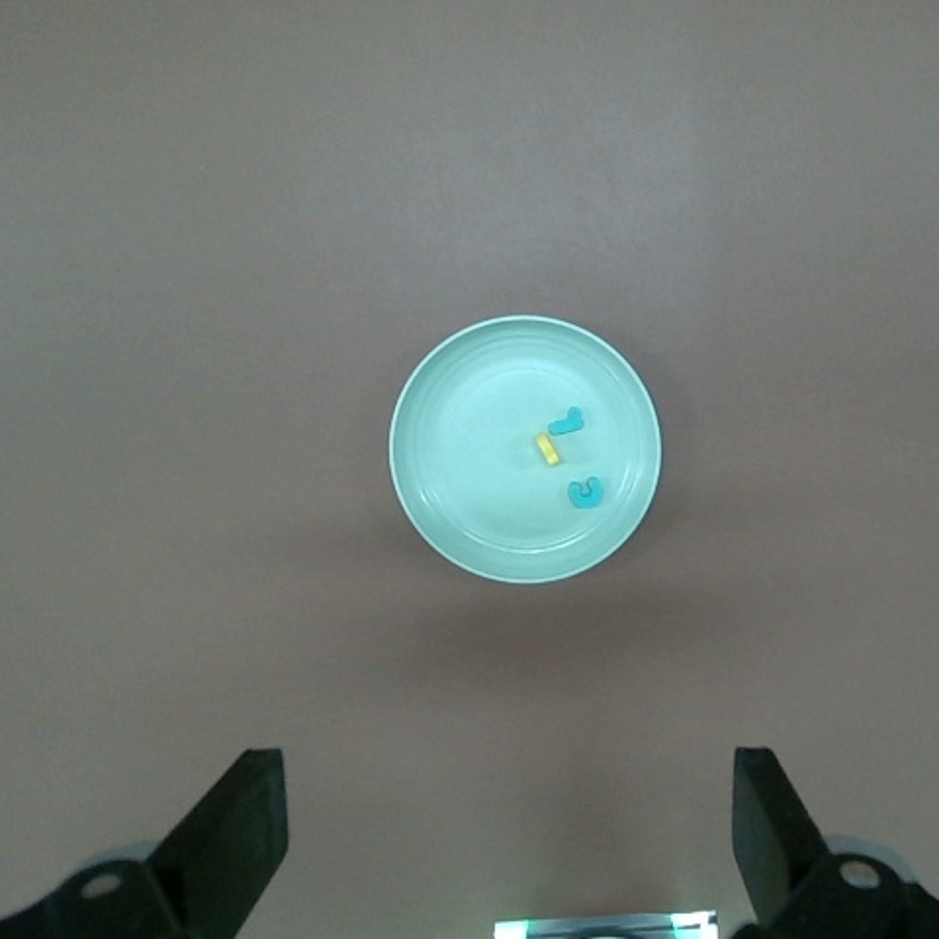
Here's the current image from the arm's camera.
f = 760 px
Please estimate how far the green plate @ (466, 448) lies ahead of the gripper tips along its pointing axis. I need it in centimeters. 42 cm
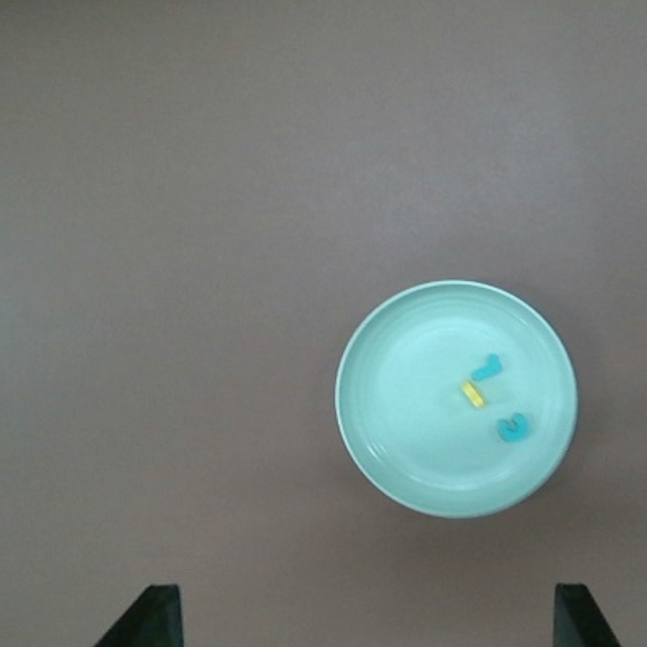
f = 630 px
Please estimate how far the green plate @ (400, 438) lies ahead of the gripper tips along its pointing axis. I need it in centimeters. 38 cm
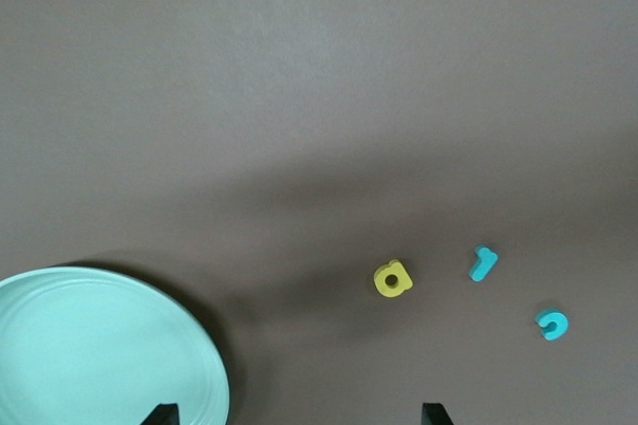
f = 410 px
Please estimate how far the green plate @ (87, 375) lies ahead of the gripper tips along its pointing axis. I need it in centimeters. 15 cm
